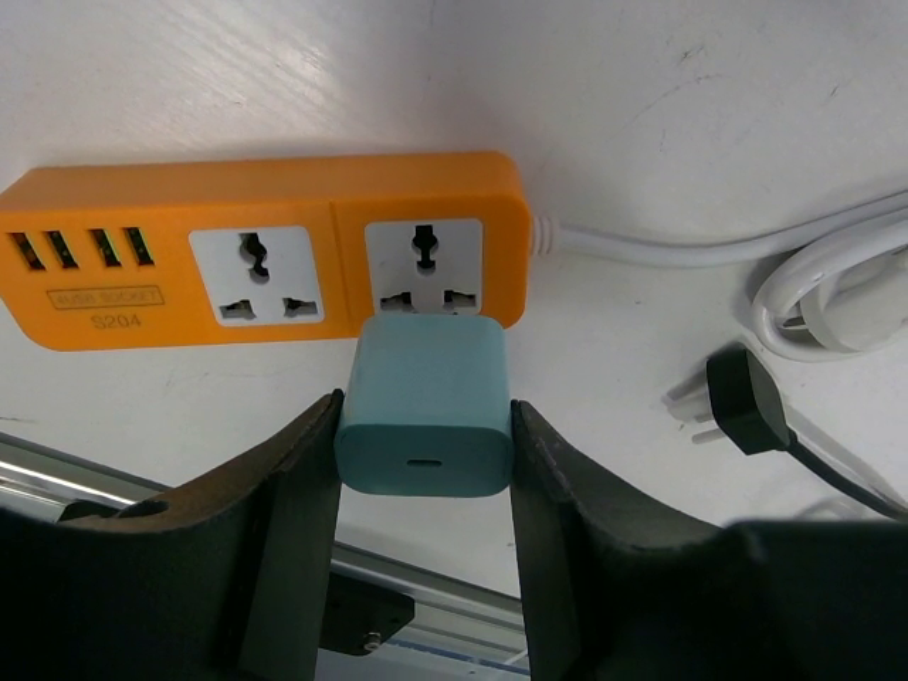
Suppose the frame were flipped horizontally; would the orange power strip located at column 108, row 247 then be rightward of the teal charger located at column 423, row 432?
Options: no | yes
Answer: yes
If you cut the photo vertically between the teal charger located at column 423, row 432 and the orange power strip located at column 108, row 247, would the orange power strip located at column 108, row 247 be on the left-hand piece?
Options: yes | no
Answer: yes
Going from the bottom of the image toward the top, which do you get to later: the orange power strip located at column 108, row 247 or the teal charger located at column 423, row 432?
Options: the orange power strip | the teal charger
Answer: the orange power strip
